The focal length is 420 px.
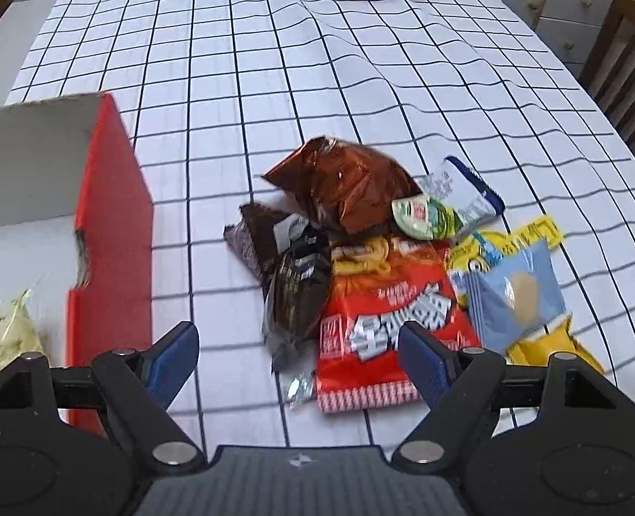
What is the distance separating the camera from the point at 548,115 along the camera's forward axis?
37.8 cm

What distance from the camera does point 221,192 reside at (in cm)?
30.2

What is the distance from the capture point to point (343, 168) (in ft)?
0.824

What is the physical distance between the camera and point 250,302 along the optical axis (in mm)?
264

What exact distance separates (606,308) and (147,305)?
1.095 feet

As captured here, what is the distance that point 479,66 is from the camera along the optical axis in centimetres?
40.6

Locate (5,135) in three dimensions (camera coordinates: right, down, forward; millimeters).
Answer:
(-196, -74, 203)

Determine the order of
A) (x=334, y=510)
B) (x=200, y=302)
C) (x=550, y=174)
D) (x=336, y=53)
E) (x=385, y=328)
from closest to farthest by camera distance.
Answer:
(x=334, y=510)
(x=385, y=328)
(x=200, y=302)
(x=550, y=174)
(x=336, y=53)

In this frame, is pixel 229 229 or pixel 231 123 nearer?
pixel 229 229

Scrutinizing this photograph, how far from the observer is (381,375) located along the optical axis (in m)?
0.218

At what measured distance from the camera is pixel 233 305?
10.26 inches

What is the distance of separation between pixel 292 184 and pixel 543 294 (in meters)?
0.187

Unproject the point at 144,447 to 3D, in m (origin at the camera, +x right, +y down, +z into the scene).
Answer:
(-0.028, 0.032, 0.061)

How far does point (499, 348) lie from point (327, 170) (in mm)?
157

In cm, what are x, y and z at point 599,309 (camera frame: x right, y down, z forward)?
(21.9, 4.4, 27.3)

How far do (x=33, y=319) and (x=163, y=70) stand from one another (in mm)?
270

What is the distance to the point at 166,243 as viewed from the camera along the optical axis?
10.93 inches

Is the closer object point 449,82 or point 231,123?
point 231,123

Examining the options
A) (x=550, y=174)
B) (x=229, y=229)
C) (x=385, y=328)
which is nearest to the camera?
(x=385, y=328)

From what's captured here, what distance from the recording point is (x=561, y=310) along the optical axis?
0.882 ft

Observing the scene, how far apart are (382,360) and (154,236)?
175 mm

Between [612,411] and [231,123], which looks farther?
[231,123]

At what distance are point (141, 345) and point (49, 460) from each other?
177 millimetres
